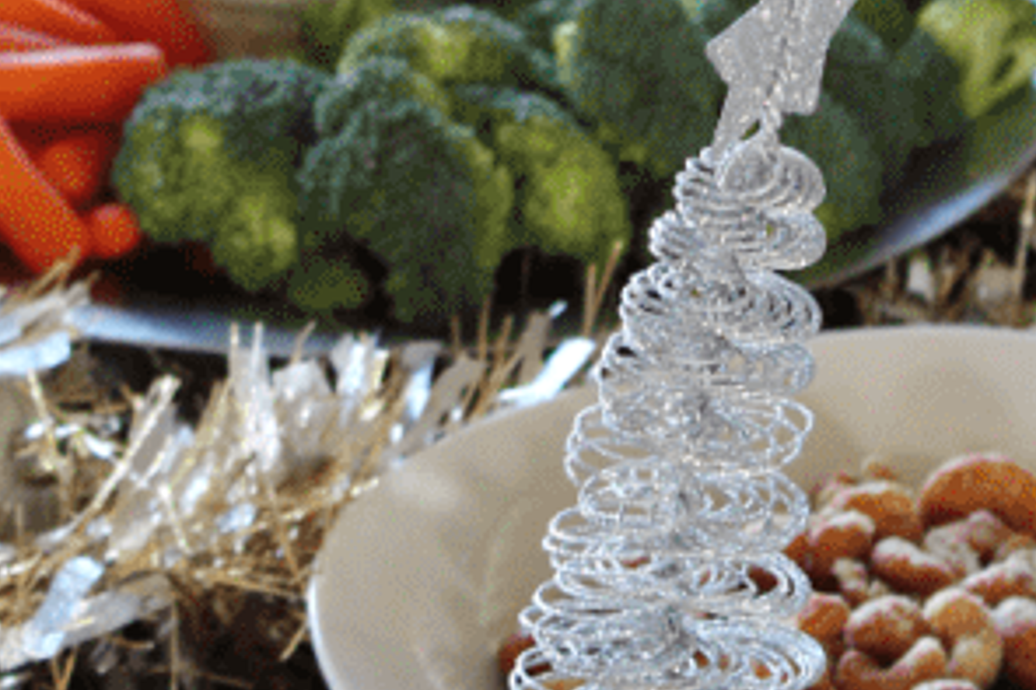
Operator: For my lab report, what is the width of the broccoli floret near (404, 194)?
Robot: I'd say 5 centimeters.
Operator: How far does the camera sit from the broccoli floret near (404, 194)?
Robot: 121 centimeters from the camera.
